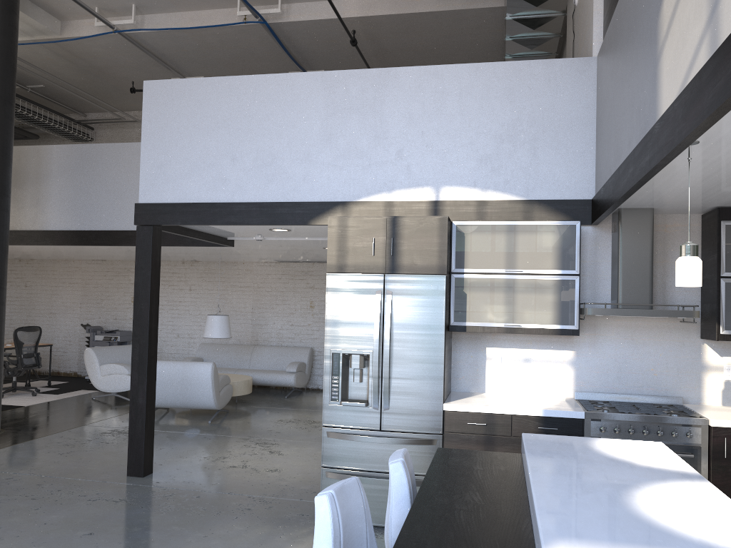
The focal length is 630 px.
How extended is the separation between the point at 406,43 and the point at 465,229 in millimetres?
5057

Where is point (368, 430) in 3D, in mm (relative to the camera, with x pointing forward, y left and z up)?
(4414, -22, -1024)

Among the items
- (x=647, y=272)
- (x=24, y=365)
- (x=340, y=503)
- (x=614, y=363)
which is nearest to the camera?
(x=340, y=503)

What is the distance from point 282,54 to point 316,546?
846cm

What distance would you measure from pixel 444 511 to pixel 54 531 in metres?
3.24

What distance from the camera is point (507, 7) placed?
713 cm

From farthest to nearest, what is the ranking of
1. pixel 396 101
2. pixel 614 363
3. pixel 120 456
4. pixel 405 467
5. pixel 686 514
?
1. pixel 120 456
2. pixel 396 101
3. pixel 614 363
4. pixel 405 467
5. pixel 686 514

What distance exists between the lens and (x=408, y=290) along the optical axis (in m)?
4.39

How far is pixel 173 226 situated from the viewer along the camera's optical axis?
6172 mm

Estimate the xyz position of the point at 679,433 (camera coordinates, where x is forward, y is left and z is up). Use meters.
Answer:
(4.02, -1.99, -0.95)

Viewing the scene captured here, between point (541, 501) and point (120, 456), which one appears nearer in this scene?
point (541, 501)

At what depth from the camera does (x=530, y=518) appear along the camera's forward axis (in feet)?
6.73

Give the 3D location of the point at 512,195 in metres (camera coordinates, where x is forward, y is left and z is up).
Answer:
(4.93, -1.15, 0.69)

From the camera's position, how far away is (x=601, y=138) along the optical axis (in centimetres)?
455

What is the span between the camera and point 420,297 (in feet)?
14.3

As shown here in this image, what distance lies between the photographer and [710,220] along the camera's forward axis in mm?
4448

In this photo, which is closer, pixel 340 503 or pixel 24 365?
pixel 340 503

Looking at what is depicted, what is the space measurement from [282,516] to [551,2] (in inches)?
234

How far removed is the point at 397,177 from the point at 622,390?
2.38m

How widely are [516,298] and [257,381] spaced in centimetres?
666

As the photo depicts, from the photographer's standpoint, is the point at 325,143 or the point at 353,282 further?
the point at 325,143

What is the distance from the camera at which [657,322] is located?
4.69 m

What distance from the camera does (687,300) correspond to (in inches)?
183
